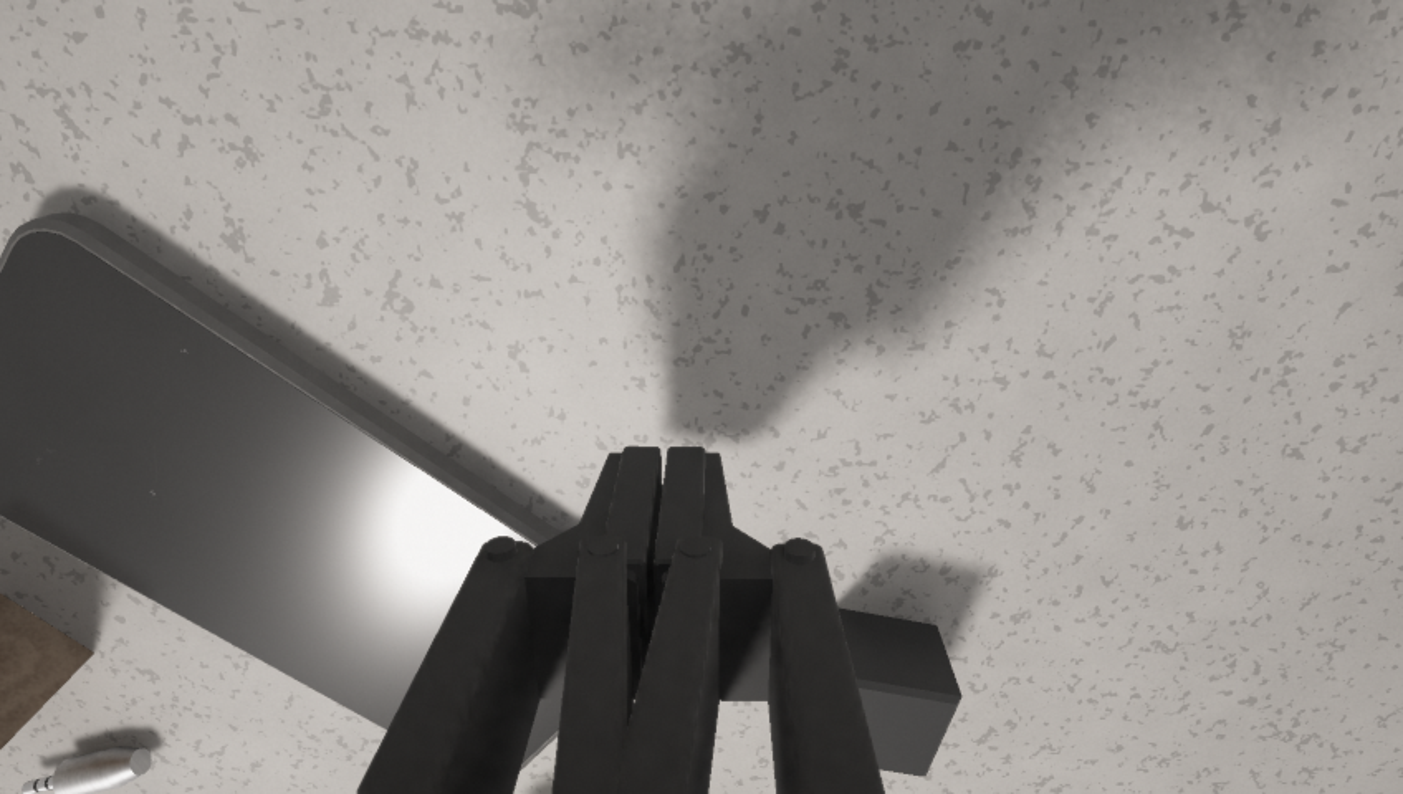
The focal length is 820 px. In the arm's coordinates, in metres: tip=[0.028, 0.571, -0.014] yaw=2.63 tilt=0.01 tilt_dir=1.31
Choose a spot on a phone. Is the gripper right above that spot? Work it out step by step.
Phone: pixel (230, 472)
Going straight down, the gripper lands at: (671, 449)
Error right in the picture ≈ -0.092 m
Error up in the picture ≈ -0.002 m
Picture right, in the arm's axes = (cos(yaw), sin(yaw)) = (cos(2.63), sin(2.63)) = (-0.872, 0.490)
Picture up, in the arm's axes = (-sin(yaw), cos(yaw)) = (-0.490, -0.872)
Move = error right · picture right + error up · picture up = -0.092 · (-0.872, 0.490) + (-0.002) · (-0.490, -0.872) = (0.081, -0.043) m
Target = tip + move = (0.028, 0.571) + (0.081, -0.043) = (0.109, 0.528) m
Length of the move = √(0.081² + (-0.043)²) = 0.092 m
Lined up (within 0.02 m)? 0.092 ≥ 0.02, so no
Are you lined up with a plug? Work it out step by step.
Plug: pixel (95, 771)
Going straight down, the gripper lands at: (671, 449)
Error right in the picture ≈ -0.149 m
Error up in the picture ≈ -0.090 m
Picture right, in the arm's axes = (cos(yaw), sin(yaw)) = (cos(2.63), sin(2.63)) = (-0.872, 0.490)
Picture up, in the arm's axes = (-sin(yaw), cos(yaw)) = (-0.490, -0.872)
Move = error right · picture right + error up · picture up = -0.149 · (-0.872, 0.490) + (-0.090) · (-0.490, -0.872) = (0.174, 0.005) m
Target = tip + move = (0.028, 0.571) + (0.174, 0.005) = (0.202, 0.576) m
Length of the move = √(0.174² + 0.005²) = 0.174 m
Lined up (within 0.02 m)? 0.174 ≥ 0.02, so no
